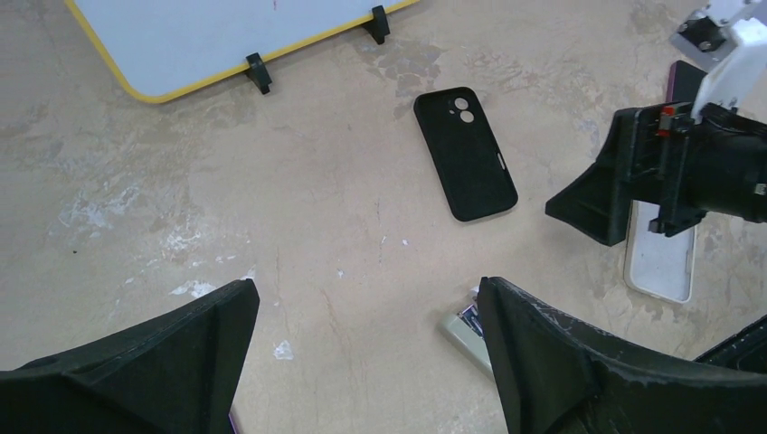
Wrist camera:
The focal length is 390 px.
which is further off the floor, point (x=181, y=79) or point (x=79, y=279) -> Point (x=181, y=79)
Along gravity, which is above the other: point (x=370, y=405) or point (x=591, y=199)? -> Point (x=591, y=199)
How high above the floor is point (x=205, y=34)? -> Approximately 0.055 m
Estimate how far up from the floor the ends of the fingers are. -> Approximately 0.221 m
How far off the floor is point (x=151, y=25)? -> Approximately 0.070 m
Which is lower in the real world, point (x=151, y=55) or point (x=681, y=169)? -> Point (x=151, y=55)
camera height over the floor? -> Approximately 0.369 m
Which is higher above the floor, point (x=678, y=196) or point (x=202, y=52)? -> Point (x=678, y=196)
